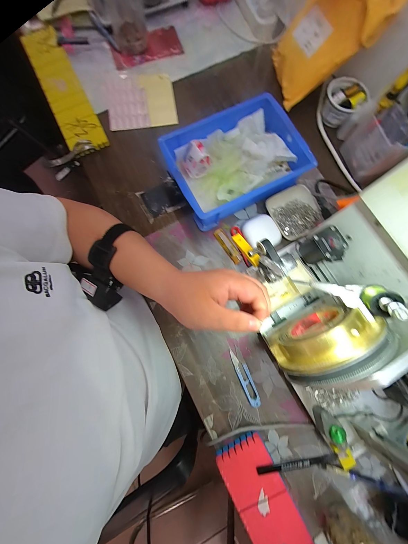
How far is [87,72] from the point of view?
0.50 m

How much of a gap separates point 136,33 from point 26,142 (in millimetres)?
550

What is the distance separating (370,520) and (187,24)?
110.7 cm

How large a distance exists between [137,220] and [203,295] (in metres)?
0.30

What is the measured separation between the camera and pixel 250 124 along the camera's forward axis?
40.3 cm

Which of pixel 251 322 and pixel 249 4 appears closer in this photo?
pixel 251 322

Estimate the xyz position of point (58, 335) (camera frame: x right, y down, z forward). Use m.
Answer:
(-0.161, 0.070, 0.224)

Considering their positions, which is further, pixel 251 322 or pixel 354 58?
pixel 354 58

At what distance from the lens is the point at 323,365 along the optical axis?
7.44 inches

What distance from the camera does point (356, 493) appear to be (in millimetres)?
338

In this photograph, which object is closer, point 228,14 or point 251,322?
point 251,322

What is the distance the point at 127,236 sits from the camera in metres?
0.28

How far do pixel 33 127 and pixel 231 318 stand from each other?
0.96 m

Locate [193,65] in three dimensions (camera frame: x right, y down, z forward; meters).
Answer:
(-0.025, -0.509, 0.499)

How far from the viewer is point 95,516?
196mm

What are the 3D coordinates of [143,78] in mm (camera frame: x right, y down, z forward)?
(-154, -490, 511)

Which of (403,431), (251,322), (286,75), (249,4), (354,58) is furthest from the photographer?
(249,4)

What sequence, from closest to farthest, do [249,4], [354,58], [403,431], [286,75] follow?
[403,431], [354,58], [286,75], [249,4]

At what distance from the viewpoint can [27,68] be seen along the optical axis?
52.3 cm

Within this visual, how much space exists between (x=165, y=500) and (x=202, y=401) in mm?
951

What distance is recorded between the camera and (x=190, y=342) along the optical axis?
37.7 cm

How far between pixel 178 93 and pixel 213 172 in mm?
337

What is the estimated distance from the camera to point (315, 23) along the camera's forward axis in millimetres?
387
